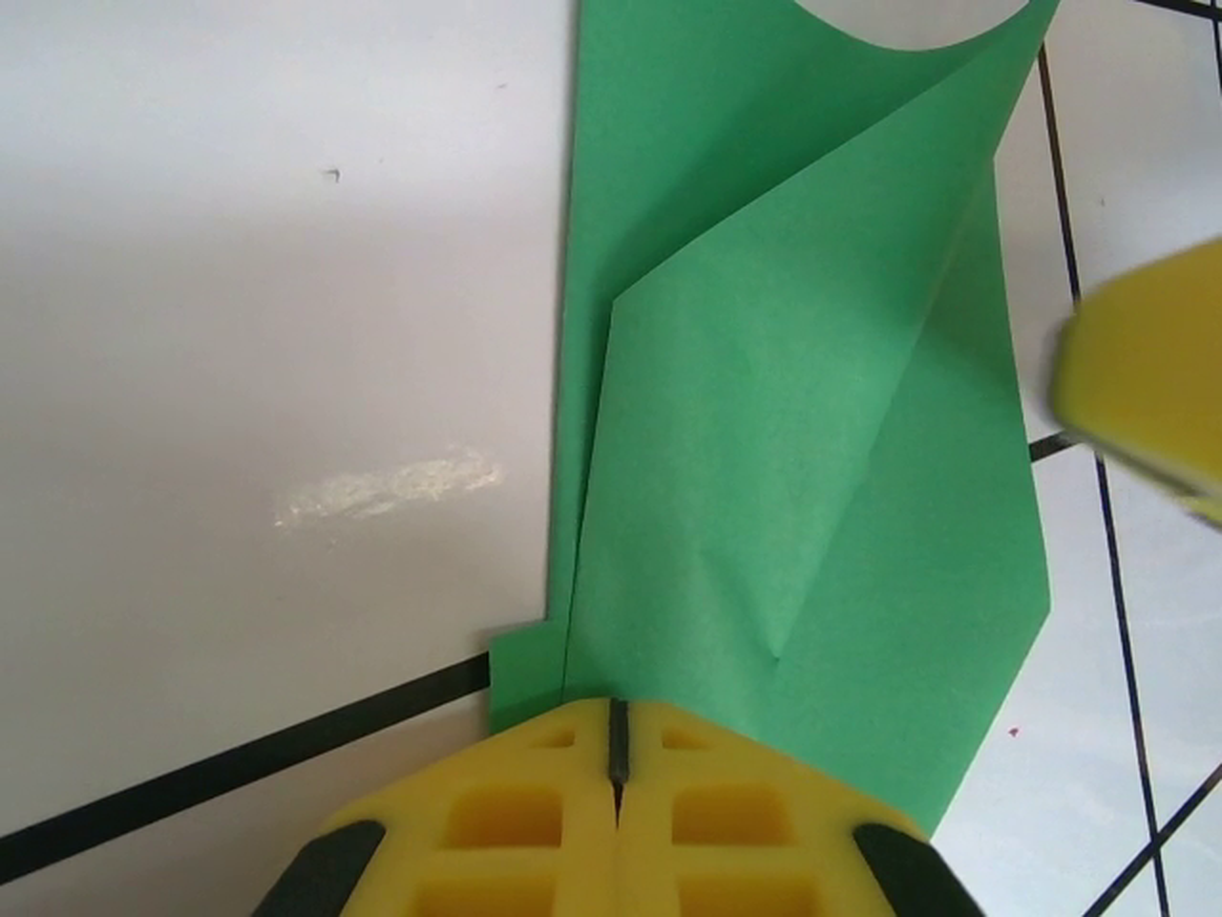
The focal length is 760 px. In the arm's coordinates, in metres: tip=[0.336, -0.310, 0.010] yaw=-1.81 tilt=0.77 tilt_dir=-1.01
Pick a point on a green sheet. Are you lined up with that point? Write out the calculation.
Green sheet: at (802, 478)
Spot straight below the gripper: (599, 729)
Error right in the picture ≈ 0.031 m
Error up in the picture ≈ 0.032 m
Picture right, in the arm's axes = (cos(yaw), sin(yaw)) = (cos(-1.81), sin(-1.81)) = (-0.237, -0.972)
Picture up, in the arm's axes = (-sin(yaw), cos(yaw)) = (0.972, -0.237)
Move = error right · picture right + error up · picture up = 0.031 · (-0.237, -0.972) + 0.032 · (0.972, -0.237) = (0.024, -0.038) m
New position = tip + move = (0.336, -0.310) + (0.024, -0.038) = (0.360, -0.348) m
Length of the move = √(0.024² + (-0.038)²) = 0.045 m
Lined up (within 0.02 m)? 0.045 ≥ 0.02, so no
